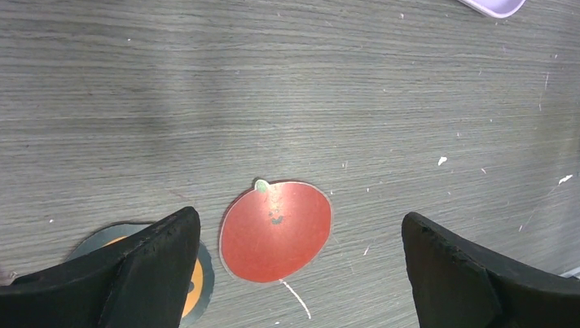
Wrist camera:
When the point at <177, 164> and the point at <101, 269> are compared by camera distance, the farther is the point at <177, 164>.
Relative to the point at <54, 50>, the point at <554, 124> is further back by 8 inches.
The scene depth at the point at <333, 159> is 10 inches.
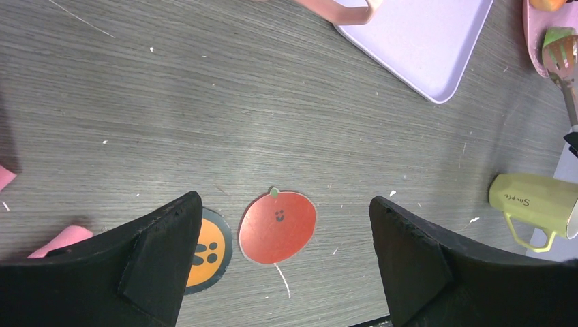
When the point at <450, 106> and the point at <489, 235> are compared by camera distance, the farther is the point at <489, 235>.
Relative to the point at <86, 285>, the point at <421, 143> is further back by 12 inches.
The scene depth at the point at <126, 266> is 3 inches.
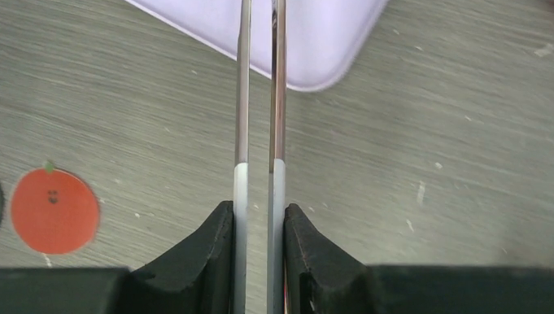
When the point at <394, 269> and the point at <312, 22> are compared by camera distance, the farther is the point at <312, 22>.
The scene depth at the point at <259, 232> is 11 inches.
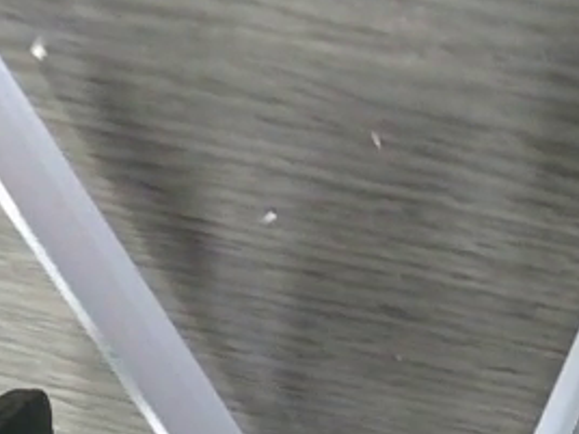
When the point at <396, 11> and the point at <9, 376> are compared by camera distance, the farther is the point at <9, 376>.
The scene depth at the point at <234, 242> is 7 inches.
